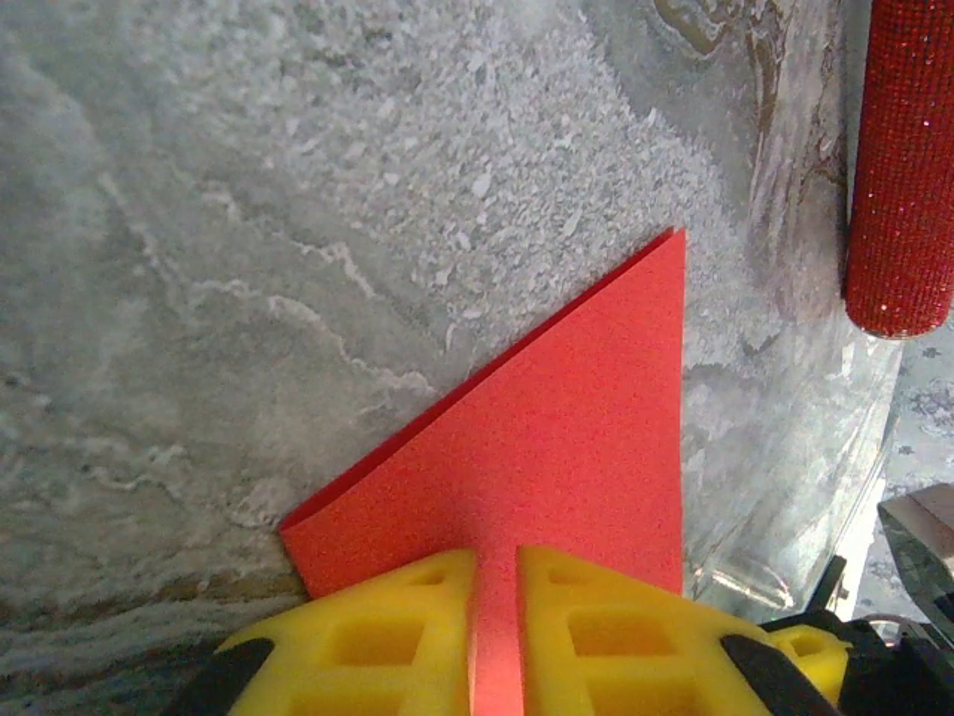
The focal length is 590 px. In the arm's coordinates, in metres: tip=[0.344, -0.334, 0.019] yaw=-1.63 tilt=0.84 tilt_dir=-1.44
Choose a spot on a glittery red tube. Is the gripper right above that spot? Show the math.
Glittery red tube: pixel (902, 164)
Where the gripper would land: (466, 563)
Error right in the image ~ 0.194 m
Error up in the image ~ 0.064 m
Image right, in the arm's axes = (cos(yaw), sin(yaw)) = (cos(-1.63), sin(-1.63)) = (-0.059, -0.998)
Image up, in the arm's axes = (-sin(yaw), cos(yaw)) = (0.998, -0.059)
Move = error right * image right + error up * image up = 0.194 * (-0.059, -0.998) + 0.064 * (0.998, -0.059) = (0.052, -0.197) m
New position = tip + move = (0.344, -0.334) + (0.052, -0.197) = (0.396, -0.531) m
Distance to move = sqrt(0.052**2 + (-0.197)**2) = 0.204 m
Lined up (within 0.02 m)? 0.204 >= 0.02, so no
